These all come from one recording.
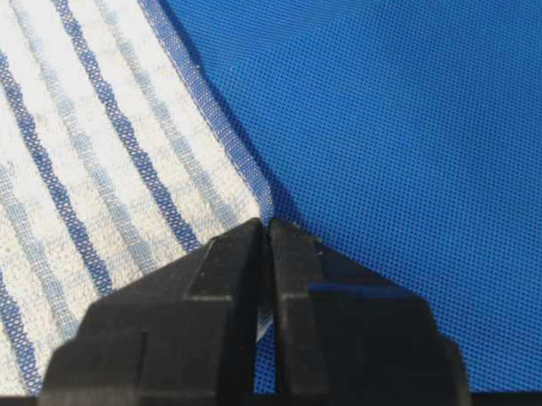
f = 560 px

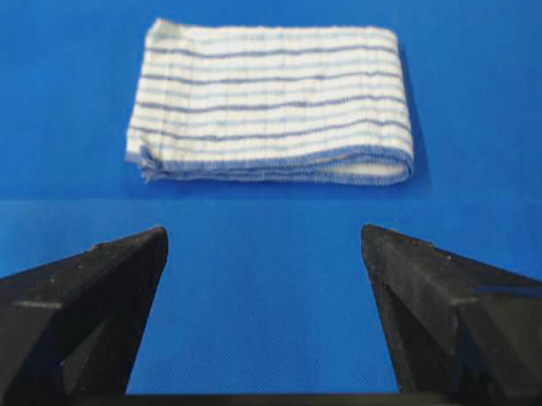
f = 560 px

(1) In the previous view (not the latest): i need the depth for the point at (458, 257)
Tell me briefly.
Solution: Approximately 16.4 centimetres.
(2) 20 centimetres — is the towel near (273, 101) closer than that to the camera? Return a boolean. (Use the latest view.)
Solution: False
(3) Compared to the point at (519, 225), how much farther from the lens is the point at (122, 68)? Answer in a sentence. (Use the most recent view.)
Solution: It's 8.8 centimetres farther away.
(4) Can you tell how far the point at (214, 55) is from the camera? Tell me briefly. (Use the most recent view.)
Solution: Approximately 40.2 centimetres.
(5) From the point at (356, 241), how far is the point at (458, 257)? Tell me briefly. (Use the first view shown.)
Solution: Around 2.9 centimetres.
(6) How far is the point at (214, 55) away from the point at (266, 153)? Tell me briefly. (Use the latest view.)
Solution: Straight line: 10.1 centimetres.
